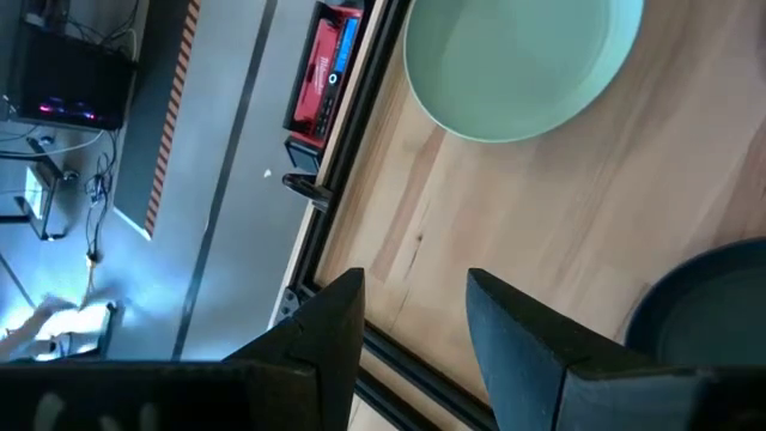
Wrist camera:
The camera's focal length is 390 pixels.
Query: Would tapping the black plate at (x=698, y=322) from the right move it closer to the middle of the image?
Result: yes
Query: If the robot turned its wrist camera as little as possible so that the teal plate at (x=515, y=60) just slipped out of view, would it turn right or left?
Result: left
